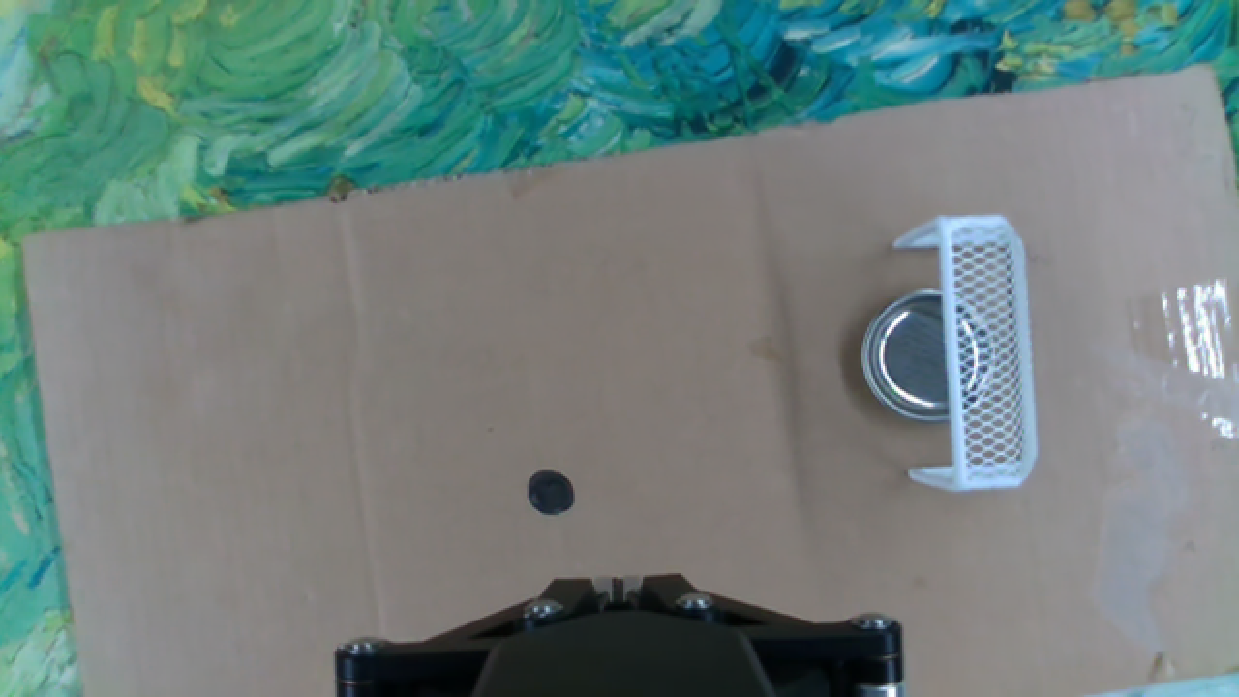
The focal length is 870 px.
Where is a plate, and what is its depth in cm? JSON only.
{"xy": [920, 359], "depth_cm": 39.6}
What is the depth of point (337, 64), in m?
0.410
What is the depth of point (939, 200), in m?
0.406
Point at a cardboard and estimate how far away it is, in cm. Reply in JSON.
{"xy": [484, 332], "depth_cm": 40.0}
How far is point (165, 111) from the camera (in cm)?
40.6
